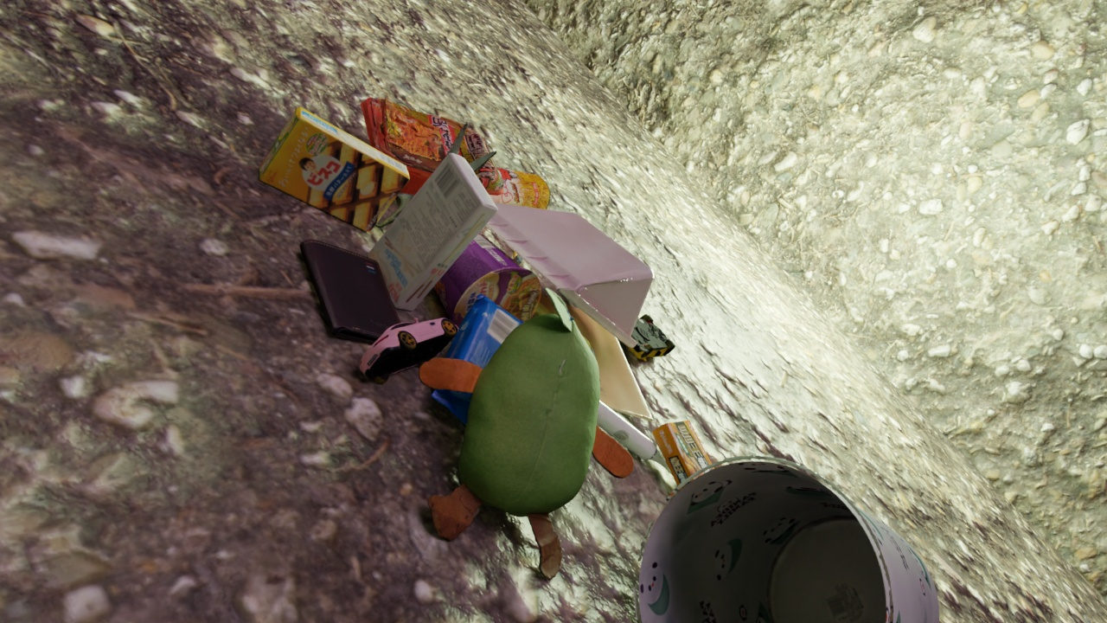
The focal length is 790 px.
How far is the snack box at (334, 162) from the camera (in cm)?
88.3
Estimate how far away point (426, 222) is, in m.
0.83
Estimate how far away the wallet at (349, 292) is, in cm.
79.6
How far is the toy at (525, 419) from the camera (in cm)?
72.2
